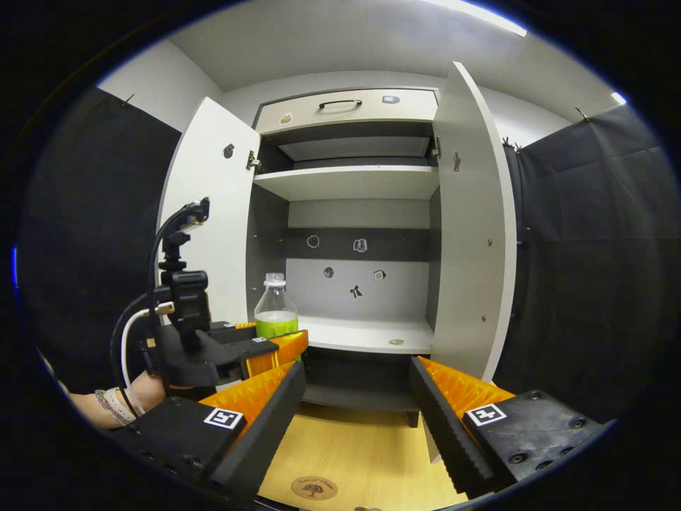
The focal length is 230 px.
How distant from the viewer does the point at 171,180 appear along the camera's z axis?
0.915 ft

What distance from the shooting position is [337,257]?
72.5 centimetres

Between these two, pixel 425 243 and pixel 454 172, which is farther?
pixel 425 243

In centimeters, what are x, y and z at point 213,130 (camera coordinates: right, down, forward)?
(-26.8, -29.6, 34.9)

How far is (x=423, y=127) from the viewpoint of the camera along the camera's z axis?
1.580ft

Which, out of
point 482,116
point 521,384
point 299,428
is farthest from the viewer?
point 521,384

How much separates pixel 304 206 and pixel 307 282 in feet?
0.964

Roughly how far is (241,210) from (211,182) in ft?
0.417

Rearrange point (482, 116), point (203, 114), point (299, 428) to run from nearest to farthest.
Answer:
point (482, 116) < point (203, 114) < point (299, 428)

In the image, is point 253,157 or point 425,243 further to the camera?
point 425,243

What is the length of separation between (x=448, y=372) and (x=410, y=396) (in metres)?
0.560

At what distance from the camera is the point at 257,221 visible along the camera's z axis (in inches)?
22.90

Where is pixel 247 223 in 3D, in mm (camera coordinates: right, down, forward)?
(-237, -94, 541)

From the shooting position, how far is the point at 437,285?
54.4 cm

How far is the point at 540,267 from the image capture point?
0.754 meters

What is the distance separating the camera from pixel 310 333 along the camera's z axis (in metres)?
0.523

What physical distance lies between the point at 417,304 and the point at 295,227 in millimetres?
493

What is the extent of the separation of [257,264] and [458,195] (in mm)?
515

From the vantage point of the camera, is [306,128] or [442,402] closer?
[442,402]

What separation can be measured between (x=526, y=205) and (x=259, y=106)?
4.312ft

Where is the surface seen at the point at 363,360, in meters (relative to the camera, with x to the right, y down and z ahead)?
(0.078, 0.426, 0.726)

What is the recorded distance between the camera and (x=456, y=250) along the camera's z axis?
0.343 metres

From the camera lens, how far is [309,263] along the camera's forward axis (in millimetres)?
743
